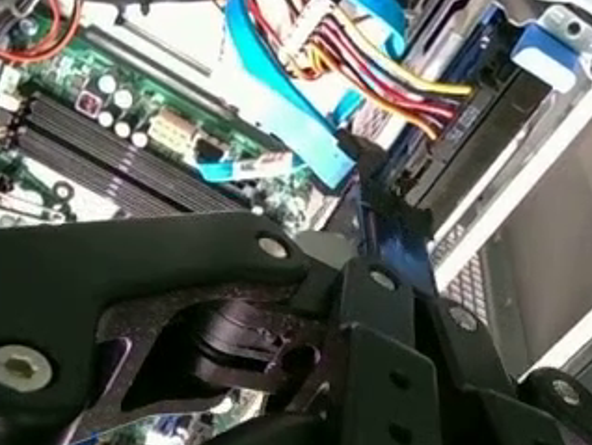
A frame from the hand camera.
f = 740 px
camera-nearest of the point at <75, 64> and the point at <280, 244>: the point at <280, 244>
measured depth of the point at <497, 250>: 356 millimetres
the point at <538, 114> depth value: 200 millimetres
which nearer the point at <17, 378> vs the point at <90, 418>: the point at <17, 378>
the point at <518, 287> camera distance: 319 millimetres
